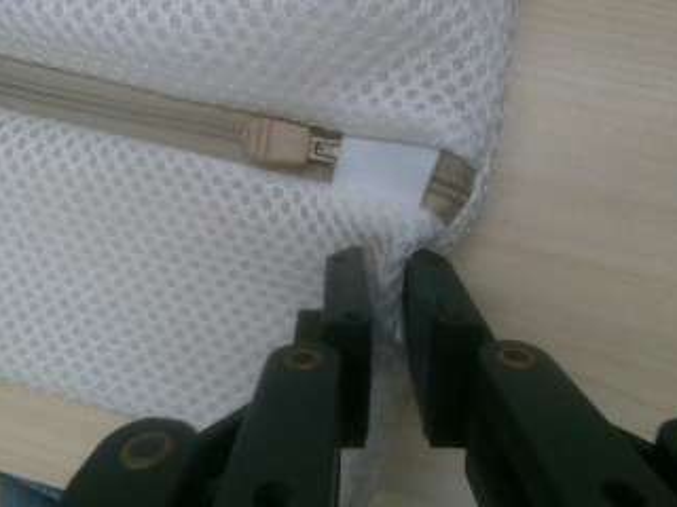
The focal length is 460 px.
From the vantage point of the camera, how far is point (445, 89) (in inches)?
3.55

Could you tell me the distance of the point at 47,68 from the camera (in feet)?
0.332

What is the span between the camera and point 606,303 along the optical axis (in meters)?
0.118

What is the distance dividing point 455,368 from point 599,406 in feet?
0.248

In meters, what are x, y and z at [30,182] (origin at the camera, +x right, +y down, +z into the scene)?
(-0.071, -0.016, 0.106)

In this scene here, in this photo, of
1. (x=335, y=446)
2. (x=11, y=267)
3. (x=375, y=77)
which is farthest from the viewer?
(x=11, y=267)

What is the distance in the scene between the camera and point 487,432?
0.067 m

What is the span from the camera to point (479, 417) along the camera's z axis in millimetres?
69

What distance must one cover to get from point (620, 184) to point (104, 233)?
12.6 cm

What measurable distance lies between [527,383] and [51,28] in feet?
0.379

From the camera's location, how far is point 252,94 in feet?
0.316

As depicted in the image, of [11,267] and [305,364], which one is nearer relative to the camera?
[305,364]

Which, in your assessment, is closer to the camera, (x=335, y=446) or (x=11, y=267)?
(x=335, y=446)

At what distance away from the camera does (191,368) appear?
0.109 m

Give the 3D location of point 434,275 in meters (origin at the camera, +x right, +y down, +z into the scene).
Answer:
(0.018, 0.004, 0.085)

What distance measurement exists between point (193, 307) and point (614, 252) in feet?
0.345

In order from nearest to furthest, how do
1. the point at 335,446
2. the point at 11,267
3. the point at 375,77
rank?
1. the point at 335,446
2. the point at 375,77
3. the point at 11,267

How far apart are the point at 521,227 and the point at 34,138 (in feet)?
0.391

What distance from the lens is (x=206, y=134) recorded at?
0.102 meters

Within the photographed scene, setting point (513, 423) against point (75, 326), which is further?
point (75, 326)

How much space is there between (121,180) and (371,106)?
0.058m

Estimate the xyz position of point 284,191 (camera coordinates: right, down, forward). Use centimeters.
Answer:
(-1.1, -1.3, 9.7)

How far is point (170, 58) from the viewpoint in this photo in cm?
11.4
